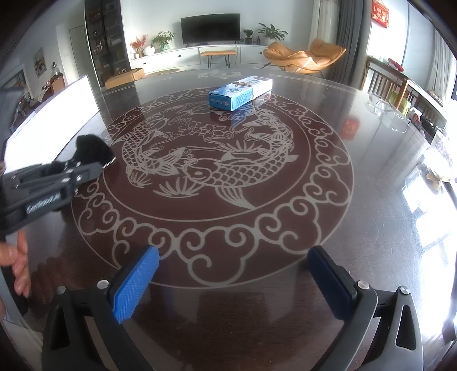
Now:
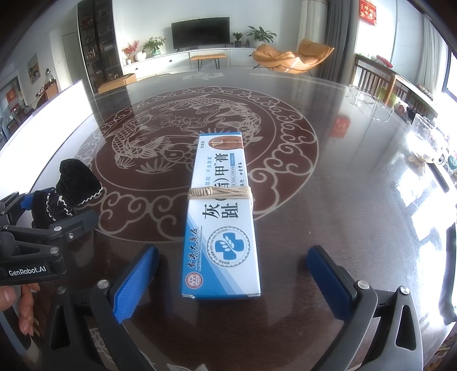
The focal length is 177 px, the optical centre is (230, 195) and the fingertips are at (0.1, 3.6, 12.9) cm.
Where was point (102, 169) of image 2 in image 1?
[112, 185]
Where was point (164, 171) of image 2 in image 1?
[189, 195]
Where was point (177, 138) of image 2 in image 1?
[201, 151]
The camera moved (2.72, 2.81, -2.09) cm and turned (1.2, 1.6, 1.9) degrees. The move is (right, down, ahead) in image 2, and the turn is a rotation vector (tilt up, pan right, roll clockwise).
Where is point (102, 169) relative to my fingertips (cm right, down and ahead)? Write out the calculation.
Match in image 1: (112, 185)
Lens distortion: too large to triangulate
Estimated depth ≈ 17.1 cm
Right of the camera ≈ -15.4 cm
Down from the camera ≈ -3.2 cm
Offset = (right, down, depth) - fingertips = (-15.4, -3.2, 17.1) - (0.1, 3.6, 12.9) = (-15.5, -6.8, 4.2) cm
If I closed now, would that point be between the fingertips? no
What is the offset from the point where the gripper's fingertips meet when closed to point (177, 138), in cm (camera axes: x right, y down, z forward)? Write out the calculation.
Match in image 1: (201, 151)
Lens distortion: too large to triangulate
Estimated depth ≈ 19.8 cm
Right of the camera ≈ -6.3 cm
Down from the camera ≈ -6.9 cm
Offset = (right, down, depth) - fingertips = (-6.3, -6.9, 19.8) - (0.1, 3.6, 12.9) = (-6.4, -10.5, 6.9) cm
If I closed now, would that point be between the fingertips? no
